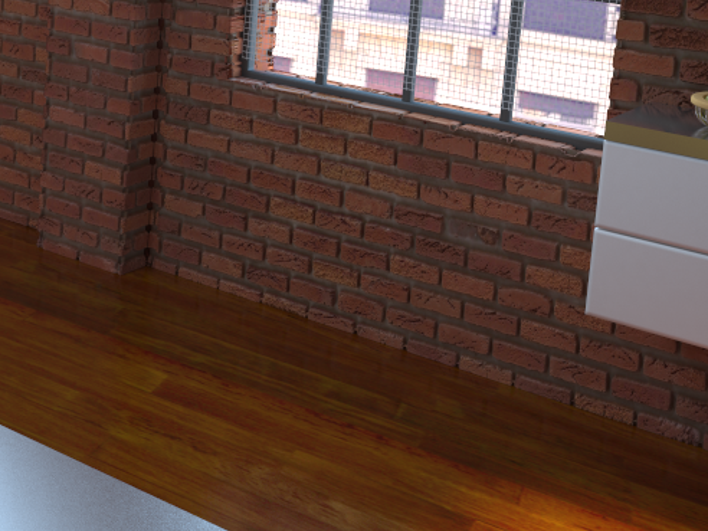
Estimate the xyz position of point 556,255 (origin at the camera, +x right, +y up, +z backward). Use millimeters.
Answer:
(544, 35, -3574)

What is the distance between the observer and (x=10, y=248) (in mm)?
4365

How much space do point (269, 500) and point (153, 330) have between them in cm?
97

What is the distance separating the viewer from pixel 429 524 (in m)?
2.99

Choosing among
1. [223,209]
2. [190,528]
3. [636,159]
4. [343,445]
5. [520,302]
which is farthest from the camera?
[223,209]

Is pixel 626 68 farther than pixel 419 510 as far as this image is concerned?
Yes

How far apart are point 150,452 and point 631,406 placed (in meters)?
1.29

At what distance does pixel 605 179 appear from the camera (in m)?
3.08

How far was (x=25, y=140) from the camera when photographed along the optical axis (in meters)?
4.52

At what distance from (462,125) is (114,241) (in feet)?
4.21

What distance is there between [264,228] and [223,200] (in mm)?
177

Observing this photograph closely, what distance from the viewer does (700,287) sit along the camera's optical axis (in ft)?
9.96

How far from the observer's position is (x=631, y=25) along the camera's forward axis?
3294 mm

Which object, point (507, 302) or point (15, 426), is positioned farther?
point (507, 302)

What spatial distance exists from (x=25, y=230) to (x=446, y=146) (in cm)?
172

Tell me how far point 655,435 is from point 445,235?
0.75m

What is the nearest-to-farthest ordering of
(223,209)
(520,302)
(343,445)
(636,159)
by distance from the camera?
(636,159)
(343,445)
(520,302)
(223,209)

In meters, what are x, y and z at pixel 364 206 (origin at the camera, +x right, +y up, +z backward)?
(0.03, 0.18, -3.84)

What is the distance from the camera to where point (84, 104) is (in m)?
4.15

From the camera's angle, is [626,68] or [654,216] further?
[626,68]

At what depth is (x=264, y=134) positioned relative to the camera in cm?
397

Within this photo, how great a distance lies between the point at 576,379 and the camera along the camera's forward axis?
3.63 m

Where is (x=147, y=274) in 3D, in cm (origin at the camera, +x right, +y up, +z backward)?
(-69, -3, -427)
